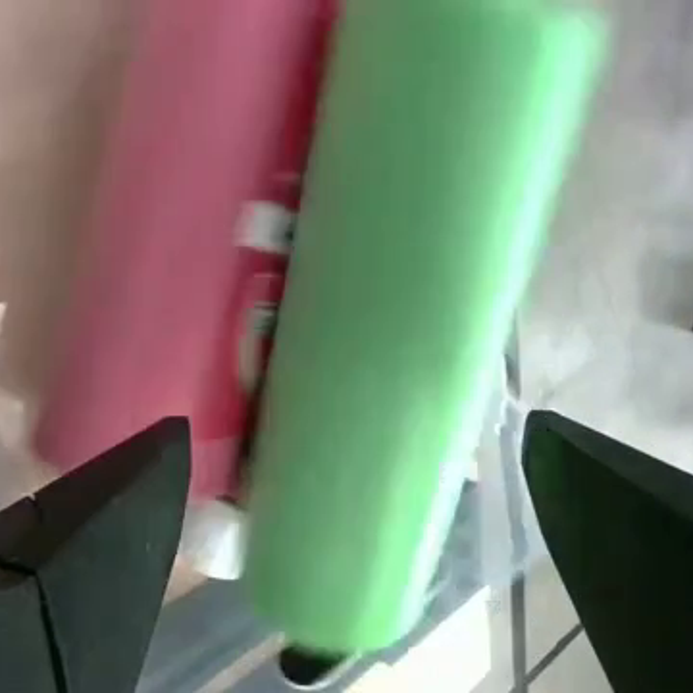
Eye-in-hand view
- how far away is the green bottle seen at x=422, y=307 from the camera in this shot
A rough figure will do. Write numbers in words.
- five inches
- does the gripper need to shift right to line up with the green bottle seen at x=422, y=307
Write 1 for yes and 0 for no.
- 1
